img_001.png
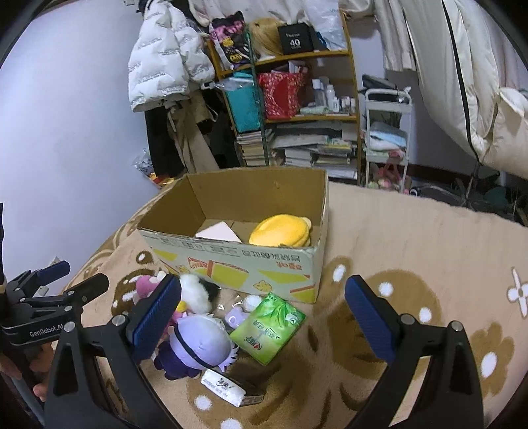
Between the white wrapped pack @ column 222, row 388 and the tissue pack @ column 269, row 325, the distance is 88 mm.
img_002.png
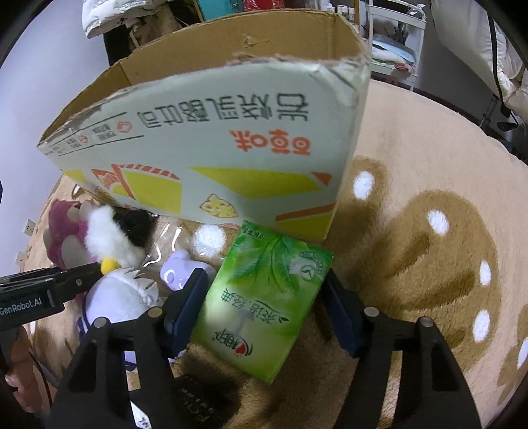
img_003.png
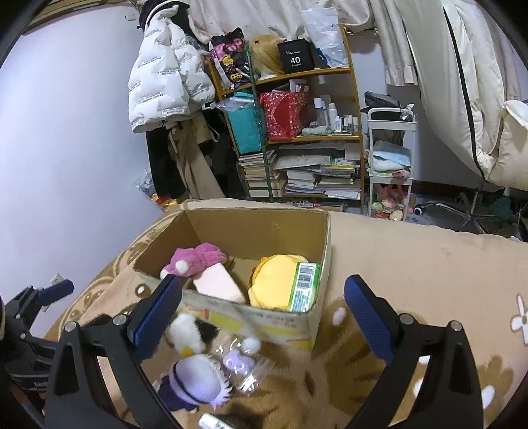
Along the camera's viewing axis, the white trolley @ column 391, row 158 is 691 mm out.
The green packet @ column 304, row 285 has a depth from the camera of 207 mm.
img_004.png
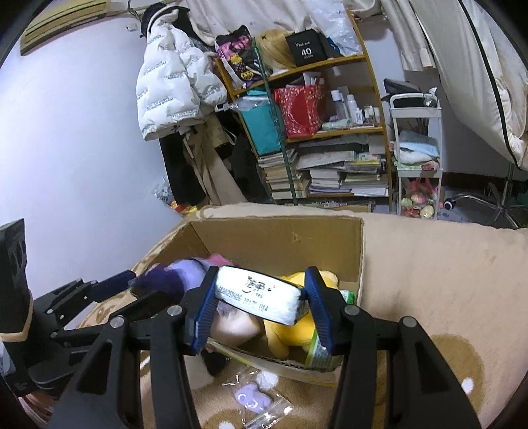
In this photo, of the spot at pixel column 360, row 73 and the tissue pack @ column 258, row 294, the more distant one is the spot at pixel column 360, row 73.
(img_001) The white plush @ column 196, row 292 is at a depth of 239 mm.
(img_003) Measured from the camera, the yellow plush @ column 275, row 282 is 257 mm away.
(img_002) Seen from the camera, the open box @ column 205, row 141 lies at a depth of 63 mm.
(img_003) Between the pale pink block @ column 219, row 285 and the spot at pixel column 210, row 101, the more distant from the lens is the spot at pixel column 210, row 101.
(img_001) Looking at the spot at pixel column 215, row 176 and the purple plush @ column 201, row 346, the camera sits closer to the purple plush @ column 201, row 346.
